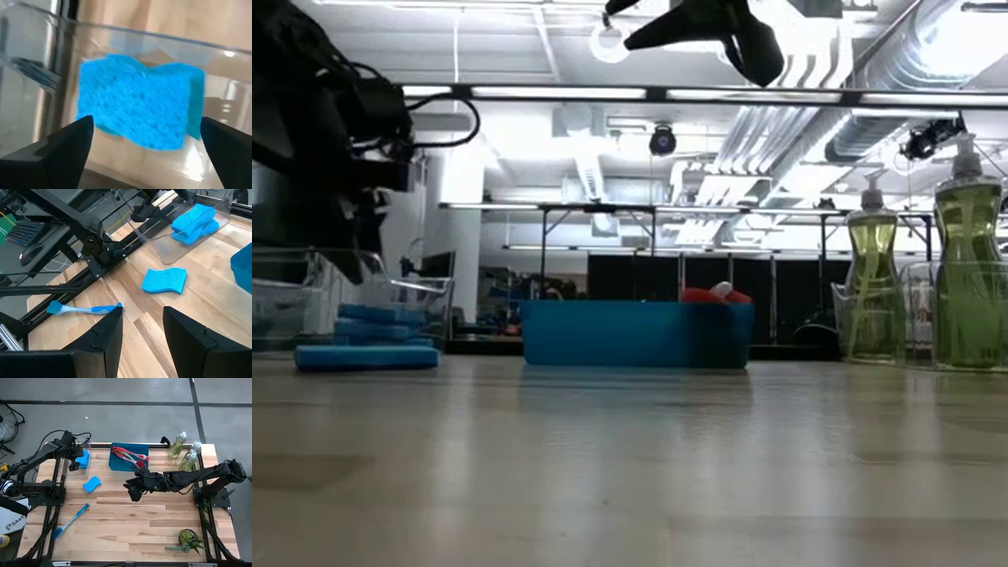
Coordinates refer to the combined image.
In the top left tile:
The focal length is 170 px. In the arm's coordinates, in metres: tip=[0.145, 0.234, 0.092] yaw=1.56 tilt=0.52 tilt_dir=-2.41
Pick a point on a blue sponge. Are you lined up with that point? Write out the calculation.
Blue sponge: at (139, 100)
Spot straight below the gripper: (164, 118)
Error right in the image: about -0.022 m
Error up in the image: about 0.017 m
Image right, in the arm's axes = (cos(yaw), sin(yaw)) = (cos(1.56), sin(1.56)) = (0.011, 1.000)
Image up, in the arm's axes = (-sin(yaw), cos(yaw)) = (-1.000, 0.011)
Move = error right * image right + error up * image up = -0.022 * (0.011, 1.000) + 0.017 * (-1.000, 0.011) = (-0.017, -0.022) m
New position = tip + move = (0.145, 0.234) + (-0.017, -0.022) = (0.128, 0.212) m
Distance to move = sqrt((-0.017)^2 + (-0.022)^2) = 0.028 m
Lined up (within 0.02 m)? 0.028 >= 0.02, so no
